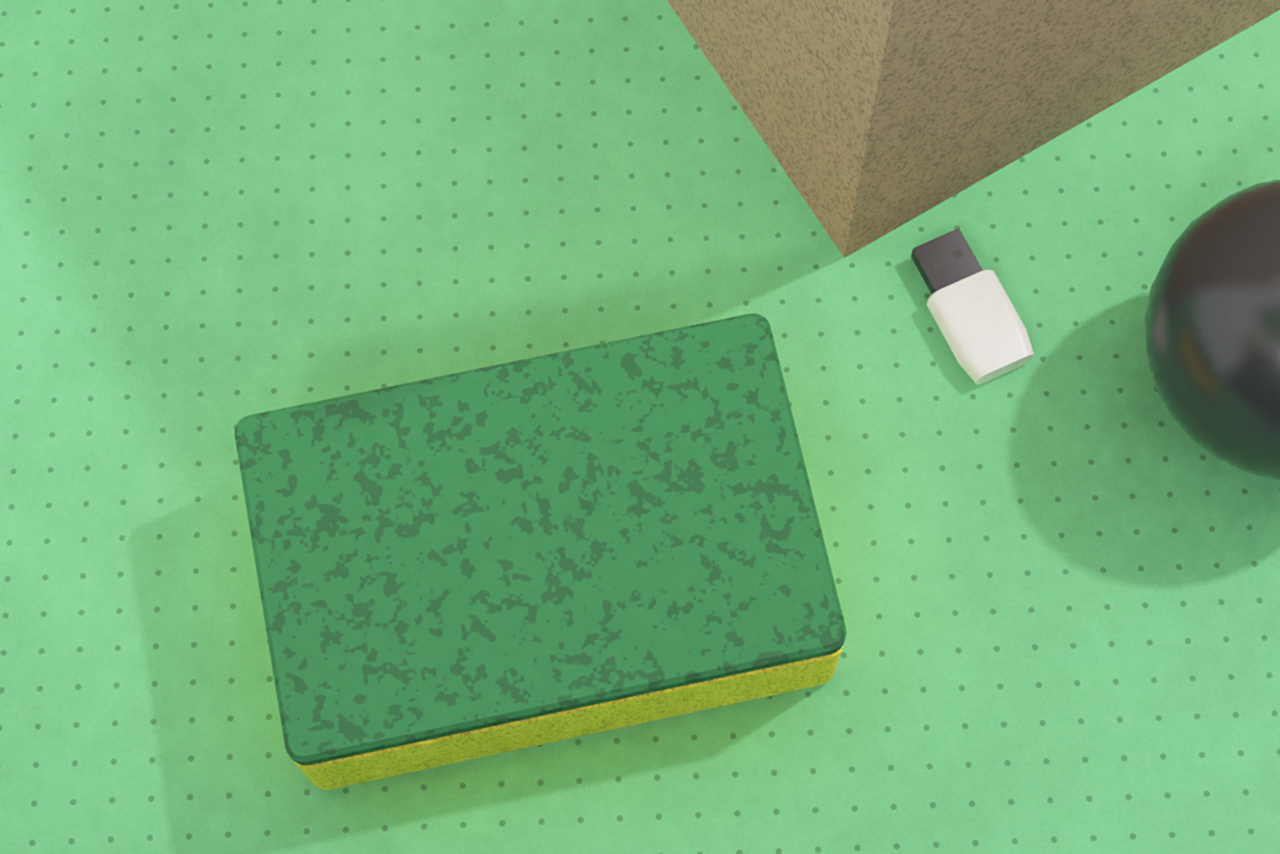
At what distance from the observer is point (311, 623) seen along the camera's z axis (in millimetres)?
443

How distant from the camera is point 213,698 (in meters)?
0.475

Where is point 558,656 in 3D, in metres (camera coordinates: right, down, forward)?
(-0.016, 0.046, 0.441)

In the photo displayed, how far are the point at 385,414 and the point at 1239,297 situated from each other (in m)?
0.174

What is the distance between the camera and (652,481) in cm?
45.2

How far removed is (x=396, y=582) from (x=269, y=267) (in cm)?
9.8

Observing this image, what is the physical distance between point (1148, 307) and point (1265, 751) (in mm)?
97

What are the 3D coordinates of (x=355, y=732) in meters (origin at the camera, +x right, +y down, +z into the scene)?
(-0.056, 0.060, 0.436)

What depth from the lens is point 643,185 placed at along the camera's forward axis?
20.17 inches

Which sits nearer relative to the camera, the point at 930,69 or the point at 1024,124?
the point at 930,69

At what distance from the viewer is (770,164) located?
0.514 metres

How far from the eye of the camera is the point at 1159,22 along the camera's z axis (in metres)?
0.485

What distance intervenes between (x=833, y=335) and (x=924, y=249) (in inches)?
1.11

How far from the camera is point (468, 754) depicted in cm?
46.2

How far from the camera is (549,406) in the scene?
458 mm
